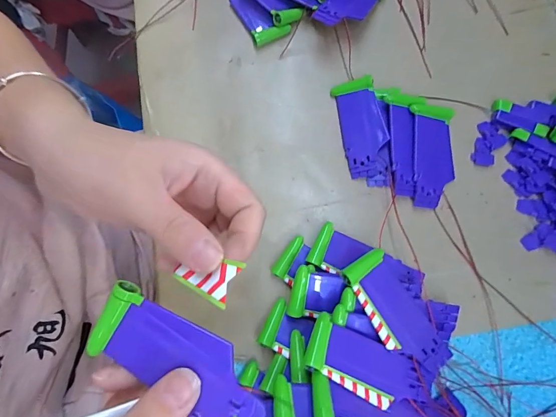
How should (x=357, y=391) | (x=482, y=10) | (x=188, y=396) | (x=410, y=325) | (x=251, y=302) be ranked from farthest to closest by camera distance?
(x=482, y=10), (x=251, y=302), (x=410, y=325), (x=357, y=391), (x=188, y=396)

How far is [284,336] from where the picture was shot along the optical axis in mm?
262

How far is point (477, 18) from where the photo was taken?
336mm

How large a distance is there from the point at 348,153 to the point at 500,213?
13.6 centimetres

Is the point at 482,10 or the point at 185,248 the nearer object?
the point at 185,248

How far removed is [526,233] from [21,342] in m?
0.38

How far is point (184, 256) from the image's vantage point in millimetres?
162

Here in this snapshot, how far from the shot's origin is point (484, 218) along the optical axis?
0.958ft

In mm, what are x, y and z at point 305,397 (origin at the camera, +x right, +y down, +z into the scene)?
(17, 118, 218)

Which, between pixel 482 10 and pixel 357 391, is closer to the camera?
pixel 357 391

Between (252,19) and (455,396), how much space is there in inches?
14.39

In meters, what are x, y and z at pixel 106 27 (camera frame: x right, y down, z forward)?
(-0.382, -0.402, 0.777)

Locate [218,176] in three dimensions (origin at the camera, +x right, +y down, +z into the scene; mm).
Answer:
(-31, -17, 183)

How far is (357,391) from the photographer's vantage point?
0.22 m

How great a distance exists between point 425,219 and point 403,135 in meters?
0.07

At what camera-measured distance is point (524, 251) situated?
0.28 metres

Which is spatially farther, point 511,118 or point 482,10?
point 482,10

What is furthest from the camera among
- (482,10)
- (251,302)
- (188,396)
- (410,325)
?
(482,10)

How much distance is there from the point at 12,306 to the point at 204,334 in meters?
0.15

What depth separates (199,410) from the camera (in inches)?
6.16

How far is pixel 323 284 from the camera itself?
0.26m

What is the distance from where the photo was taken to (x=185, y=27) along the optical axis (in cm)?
34.8
